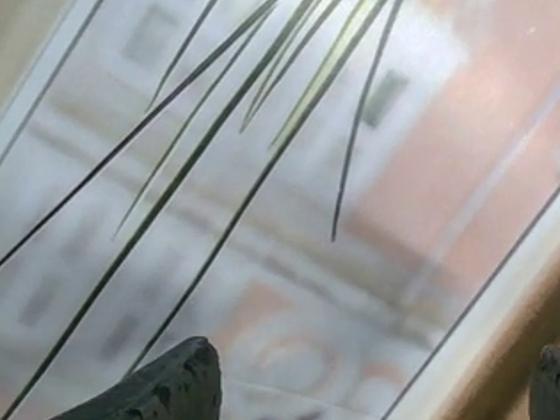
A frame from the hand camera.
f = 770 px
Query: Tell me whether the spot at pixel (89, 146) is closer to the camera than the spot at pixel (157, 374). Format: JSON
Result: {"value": false}
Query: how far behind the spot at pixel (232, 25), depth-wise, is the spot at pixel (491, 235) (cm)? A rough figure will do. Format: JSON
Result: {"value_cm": 2}
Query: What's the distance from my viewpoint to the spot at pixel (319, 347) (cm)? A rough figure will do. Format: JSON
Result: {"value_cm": 17}
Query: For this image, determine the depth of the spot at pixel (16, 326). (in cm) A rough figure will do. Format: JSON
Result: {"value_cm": 16}
